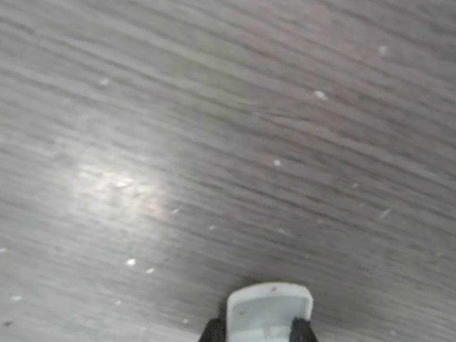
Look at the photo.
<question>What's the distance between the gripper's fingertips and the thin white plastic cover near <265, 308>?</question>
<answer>0.007 m</answer>
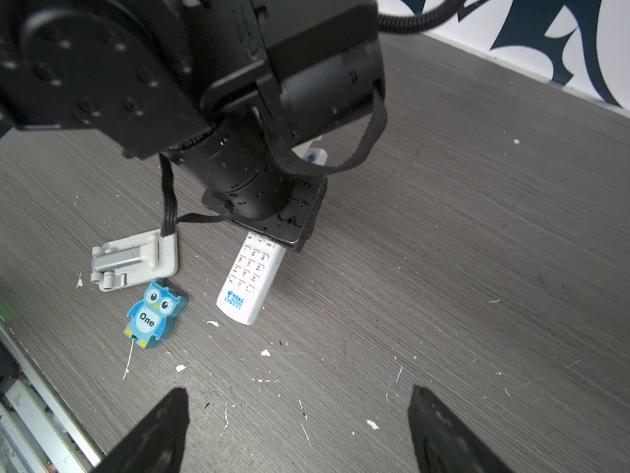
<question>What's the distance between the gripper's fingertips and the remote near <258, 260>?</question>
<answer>0.174 m</answer>
